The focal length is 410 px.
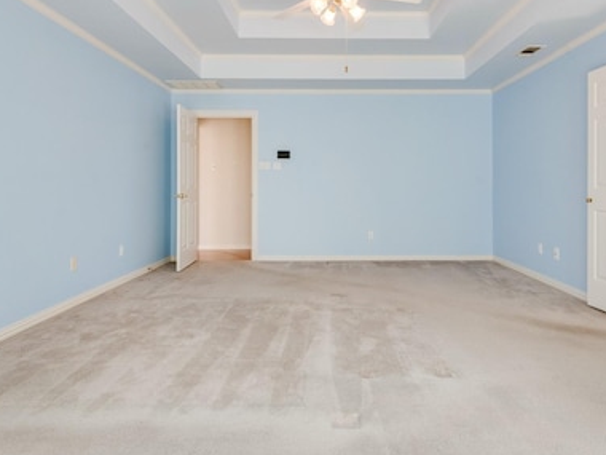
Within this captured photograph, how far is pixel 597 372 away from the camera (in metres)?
2.34

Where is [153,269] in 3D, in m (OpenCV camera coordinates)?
(-1.89, 0.49, 5.51)

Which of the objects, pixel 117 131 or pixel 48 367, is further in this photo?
pixel 117 131

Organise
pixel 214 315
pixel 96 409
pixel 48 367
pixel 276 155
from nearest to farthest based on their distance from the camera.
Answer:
pixel 96 409 → pixel 48 367 → pixel 214 315 → pixel 276 155

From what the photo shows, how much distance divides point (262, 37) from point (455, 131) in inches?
122

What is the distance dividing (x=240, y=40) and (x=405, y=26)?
189 centimetres

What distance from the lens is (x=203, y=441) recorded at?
1.86 m

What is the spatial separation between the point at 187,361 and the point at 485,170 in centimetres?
491

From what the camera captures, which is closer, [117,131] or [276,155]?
[117,131]

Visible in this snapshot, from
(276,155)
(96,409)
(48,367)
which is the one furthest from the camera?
(276,155)

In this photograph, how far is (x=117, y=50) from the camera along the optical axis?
14.1 ft

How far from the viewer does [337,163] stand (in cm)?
593

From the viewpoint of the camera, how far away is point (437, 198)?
585 centimetres

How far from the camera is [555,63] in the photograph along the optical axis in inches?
160

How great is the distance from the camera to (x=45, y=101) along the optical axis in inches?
135

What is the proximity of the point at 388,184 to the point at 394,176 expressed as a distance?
0.15 metres

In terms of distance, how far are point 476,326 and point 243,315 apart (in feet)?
6.18

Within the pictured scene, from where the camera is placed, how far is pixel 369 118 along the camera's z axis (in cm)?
580

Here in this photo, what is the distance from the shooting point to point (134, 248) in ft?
16.6

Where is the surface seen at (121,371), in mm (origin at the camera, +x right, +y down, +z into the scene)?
(-1030, 809, 2553)

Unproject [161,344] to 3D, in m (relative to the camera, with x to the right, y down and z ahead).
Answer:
(-0.94, 0.77, 2.96)

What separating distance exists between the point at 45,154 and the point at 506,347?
383 cm

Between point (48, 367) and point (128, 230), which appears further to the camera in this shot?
point (128, 230)
